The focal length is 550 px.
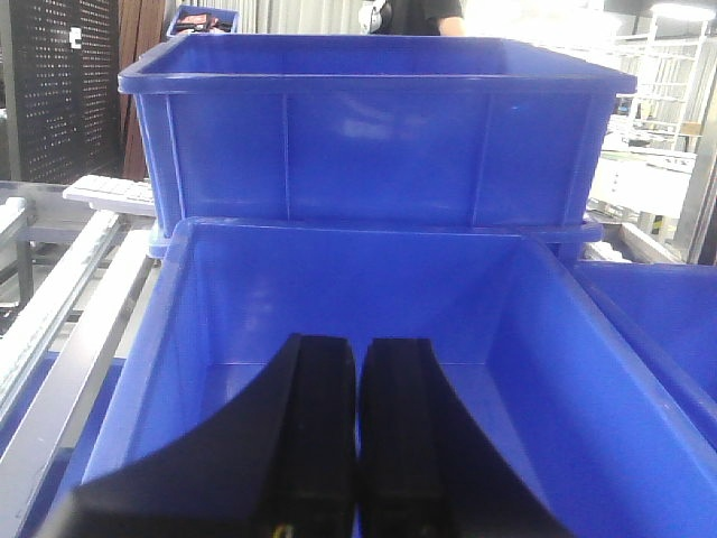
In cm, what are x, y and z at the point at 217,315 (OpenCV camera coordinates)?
(-12.4, 7.0, 54.3)

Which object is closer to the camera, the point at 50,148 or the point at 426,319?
the point at 426,319

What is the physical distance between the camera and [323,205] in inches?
20.98

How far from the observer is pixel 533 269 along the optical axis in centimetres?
50.6

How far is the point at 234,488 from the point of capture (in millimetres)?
64

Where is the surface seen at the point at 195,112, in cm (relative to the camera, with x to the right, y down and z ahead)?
(-12.9, -11.5, 48.1)

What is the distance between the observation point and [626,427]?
1.203ft

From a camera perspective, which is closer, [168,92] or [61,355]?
[168,92]

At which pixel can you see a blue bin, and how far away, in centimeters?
(538, 336), 49.1 centimeters

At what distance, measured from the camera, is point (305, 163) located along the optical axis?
51.2 cm

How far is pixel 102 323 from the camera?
60.3cm

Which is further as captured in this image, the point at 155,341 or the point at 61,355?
the point at 61,355

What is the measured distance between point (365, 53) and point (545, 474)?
58.3cm

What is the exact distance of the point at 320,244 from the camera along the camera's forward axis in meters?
0.520

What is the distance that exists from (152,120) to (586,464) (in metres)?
0.443

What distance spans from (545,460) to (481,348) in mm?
141

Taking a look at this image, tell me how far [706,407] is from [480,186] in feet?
0.866

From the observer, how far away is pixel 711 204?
3.056 feet
